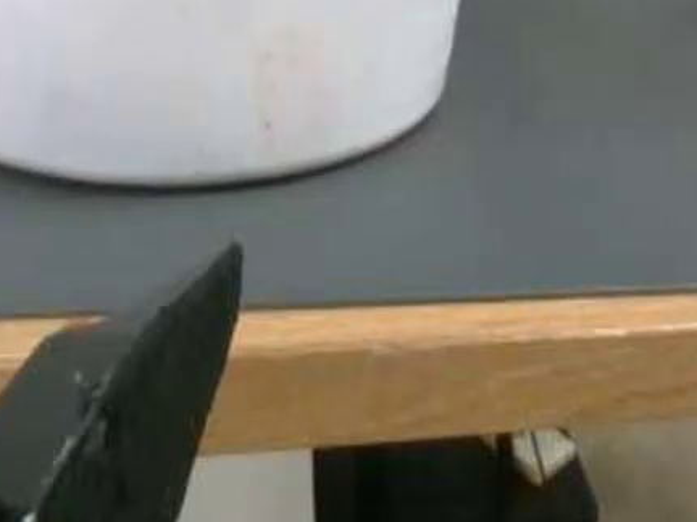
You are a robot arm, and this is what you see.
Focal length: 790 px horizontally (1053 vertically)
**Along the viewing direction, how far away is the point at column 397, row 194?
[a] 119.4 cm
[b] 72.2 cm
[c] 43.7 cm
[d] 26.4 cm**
[d] 26.4 cm

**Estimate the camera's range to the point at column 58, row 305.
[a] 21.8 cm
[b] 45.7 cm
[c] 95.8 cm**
[a] 21.8 cm

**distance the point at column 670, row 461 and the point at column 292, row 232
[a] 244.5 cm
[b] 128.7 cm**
[b] 128.7 cm

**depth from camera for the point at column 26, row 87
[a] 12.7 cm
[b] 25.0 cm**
[b] 25.0 cm

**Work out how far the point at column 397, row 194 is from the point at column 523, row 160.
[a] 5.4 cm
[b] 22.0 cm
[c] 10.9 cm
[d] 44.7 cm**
[a] 5.4 cm

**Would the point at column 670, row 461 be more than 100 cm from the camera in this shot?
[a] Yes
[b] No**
[a] Yes

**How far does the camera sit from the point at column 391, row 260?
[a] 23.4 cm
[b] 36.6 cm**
[a] 23.4 cm

